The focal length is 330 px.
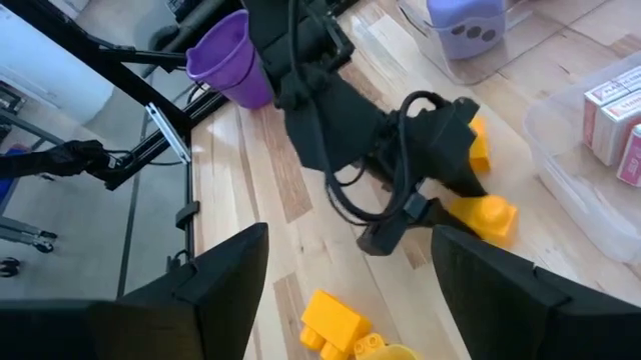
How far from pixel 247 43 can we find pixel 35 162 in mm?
549

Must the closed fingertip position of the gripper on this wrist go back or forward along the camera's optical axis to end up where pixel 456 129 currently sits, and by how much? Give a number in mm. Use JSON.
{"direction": "forward", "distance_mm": 149}

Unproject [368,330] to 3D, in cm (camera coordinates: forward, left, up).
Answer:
(33.9, -4.8, -15.5)

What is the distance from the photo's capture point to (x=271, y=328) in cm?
40.7

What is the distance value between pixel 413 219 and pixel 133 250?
7.993ft

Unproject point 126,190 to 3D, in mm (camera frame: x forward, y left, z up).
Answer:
(2758, 1656, -71)

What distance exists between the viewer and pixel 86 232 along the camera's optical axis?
2.758m

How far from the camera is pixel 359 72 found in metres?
0.564

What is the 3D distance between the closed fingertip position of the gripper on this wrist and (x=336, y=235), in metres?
0.322

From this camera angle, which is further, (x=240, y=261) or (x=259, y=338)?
(x=259, y=338)

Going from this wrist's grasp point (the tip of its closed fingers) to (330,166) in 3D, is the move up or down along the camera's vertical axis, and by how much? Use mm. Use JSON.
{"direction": "up", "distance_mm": 30}

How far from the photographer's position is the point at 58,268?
8.795ft

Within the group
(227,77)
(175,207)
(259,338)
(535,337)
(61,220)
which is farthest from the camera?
(61,220)

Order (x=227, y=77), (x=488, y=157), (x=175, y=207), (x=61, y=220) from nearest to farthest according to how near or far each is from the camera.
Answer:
(x=488, y=157), (x=227, y=77), (x=175, y=207), (x=61, y=220)

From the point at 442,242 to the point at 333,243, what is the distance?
332mm

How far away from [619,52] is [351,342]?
0.422 meters

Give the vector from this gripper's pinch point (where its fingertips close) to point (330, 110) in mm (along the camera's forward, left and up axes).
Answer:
(126, 4, 70)

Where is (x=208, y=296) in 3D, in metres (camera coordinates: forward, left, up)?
(0.063, 0.022, -0.022)

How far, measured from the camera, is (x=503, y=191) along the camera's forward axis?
34.5 centimetres

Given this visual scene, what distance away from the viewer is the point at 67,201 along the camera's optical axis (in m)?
3.292

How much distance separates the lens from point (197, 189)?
2.115ft

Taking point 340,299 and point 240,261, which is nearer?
point 240,261

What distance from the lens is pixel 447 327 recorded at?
0.310m

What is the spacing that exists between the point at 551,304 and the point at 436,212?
25.0 cm

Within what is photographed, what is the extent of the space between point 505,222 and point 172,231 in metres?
2.174

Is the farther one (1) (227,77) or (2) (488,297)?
(1) (227,77)

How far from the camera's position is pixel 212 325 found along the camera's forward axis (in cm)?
6.6
